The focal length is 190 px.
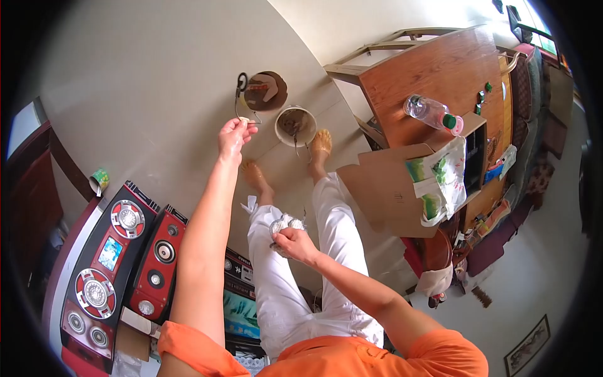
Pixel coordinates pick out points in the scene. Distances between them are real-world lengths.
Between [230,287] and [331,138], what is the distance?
99.7 cm

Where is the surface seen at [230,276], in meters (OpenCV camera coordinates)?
(-0.432, 0.535, 1.043)

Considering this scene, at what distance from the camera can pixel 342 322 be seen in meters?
0.41

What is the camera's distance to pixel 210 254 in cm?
26.5

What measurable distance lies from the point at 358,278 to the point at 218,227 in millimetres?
293

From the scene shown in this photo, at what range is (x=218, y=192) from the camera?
0.32m

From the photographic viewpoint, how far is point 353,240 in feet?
1.76

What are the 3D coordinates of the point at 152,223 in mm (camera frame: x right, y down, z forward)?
(-770, 180, 772)

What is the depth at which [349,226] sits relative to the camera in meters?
0.56

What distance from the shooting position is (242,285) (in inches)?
41.55

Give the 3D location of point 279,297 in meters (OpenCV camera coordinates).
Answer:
(-0.059, 0.303, 0.477)

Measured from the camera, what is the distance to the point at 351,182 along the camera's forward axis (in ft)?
2.17

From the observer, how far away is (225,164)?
0.35 meters

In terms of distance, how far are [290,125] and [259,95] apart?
0.608 ft

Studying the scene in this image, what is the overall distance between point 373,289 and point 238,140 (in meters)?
0.41

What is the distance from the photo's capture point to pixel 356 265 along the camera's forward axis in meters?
0.52

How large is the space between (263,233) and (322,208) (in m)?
0.21

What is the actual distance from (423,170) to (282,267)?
50.9 centimetres
